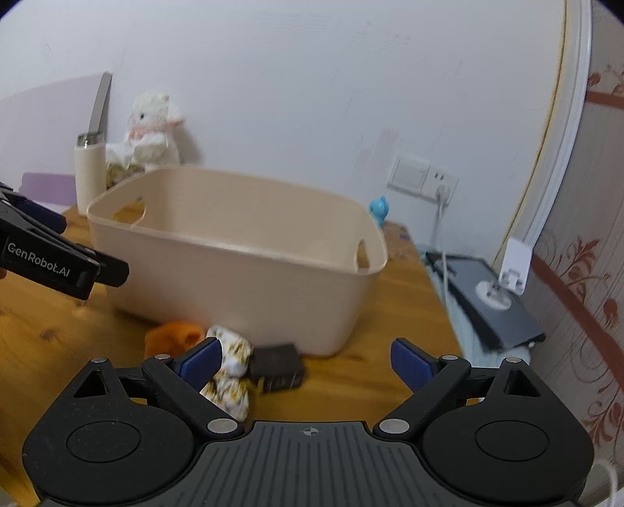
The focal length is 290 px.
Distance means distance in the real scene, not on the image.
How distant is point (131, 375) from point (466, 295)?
0.626 m

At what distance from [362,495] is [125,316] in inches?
12.62

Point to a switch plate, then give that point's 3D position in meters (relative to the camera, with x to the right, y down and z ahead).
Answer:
(409,174), at (0.237, -0.239, 0.644)

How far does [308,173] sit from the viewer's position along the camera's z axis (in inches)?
26.23

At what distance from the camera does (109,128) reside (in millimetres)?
596

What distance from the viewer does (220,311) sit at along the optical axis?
0.245 m

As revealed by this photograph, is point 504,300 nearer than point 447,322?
No

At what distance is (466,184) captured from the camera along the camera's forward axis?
0.645 meters

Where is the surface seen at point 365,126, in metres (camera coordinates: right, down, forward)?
(0.125, -0.336, 0.596)

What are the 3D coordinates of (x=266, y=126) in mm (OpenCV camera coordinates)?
(-102, -342, 607)

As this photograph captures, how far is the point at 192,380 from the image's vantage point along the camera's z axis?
0.313 ft

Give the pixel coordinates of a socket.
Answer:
(442, 181)

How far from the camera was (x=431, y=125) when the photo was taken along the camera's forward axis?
576 millimetres

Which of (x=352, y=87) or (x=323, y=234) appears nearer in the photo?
(x=323, y=234)

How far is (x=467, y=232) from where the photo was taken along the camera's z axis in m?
0.714

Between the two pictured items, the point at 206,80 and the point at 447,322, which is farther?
the point at 206,80

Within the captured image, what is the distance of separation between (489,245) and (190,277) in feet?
2.636

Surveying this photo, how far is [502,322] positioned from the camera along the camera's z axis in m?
0.505

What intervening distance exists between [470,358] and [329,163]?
1.717 feet
